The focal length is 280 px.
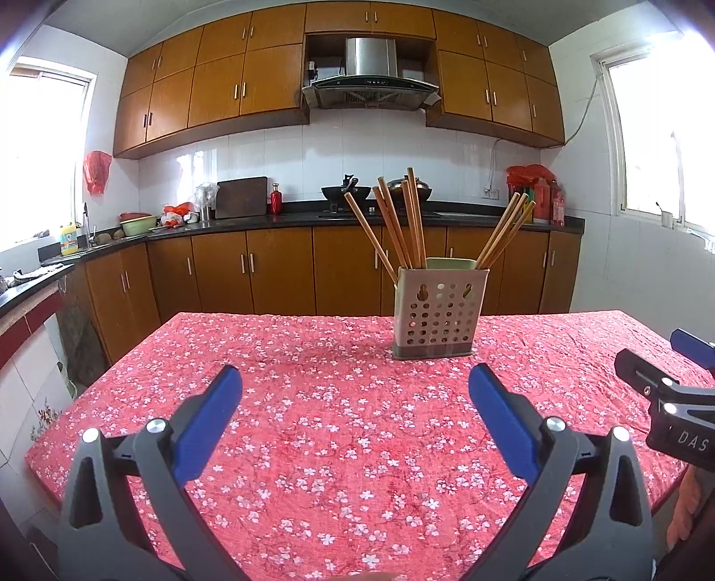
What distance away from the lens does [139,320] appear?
126.1cm

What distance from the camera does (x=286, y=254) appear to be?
1.41m

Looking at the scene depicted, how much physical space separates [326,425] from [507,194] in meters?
2.23

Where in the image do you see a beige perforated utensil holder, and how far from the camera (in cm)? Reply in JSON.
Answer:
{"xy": [439, 313], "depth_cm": 36.4}

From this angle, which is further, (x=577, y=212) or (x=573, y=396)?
(x=577, y=212)

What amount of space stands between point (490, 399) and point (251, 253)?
1.47 m

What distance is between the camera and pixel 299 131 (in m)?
1.69

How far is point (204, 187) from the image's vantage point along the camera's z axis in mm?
1663

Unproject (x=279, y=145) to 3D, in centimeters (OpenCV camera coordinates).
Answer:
(-55.0, -104.4, 171.0)

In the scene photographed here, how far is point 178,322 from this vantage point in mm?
481

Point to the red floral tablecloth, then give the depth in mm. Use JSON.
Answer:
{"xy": [340, 429], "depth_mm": 257}

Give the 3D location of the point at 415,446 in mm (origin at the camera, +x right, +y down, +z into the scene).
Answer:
(57, 150, 231)

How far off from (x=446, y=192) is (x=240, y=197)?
1.49 metres

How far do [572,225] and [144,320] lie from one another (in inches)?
116.17

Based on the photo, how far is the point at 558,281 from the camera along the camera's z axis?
1.53 m

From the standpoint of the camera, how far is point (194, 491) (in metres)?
0.16

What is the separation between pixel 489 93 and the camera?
4.307 feet

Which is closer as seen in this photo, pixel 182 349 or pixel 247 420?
pixel 247 420

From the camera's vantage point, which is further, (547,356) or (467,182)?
(467,182)
